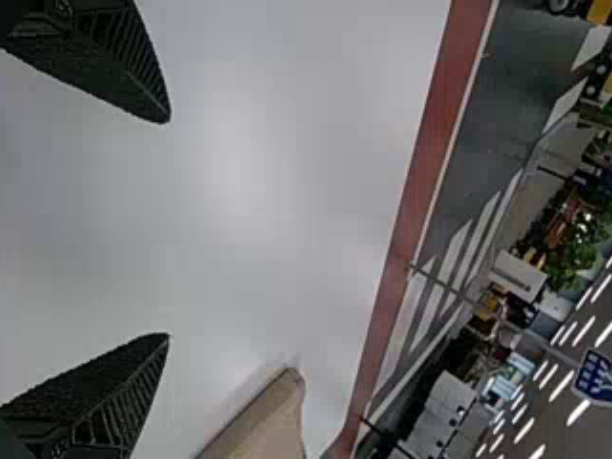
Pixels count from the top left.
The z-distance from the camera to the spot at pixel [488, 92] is 312 cm.
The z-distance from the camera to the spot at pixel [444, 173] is 324 cm.
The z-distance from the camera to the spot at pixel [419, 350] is 580 cm.
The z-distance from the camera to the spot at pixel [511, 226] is 673 cm.
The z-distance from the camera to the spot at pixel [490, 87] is 311 cm.
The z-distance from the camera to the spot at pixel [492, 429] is 777 cm.
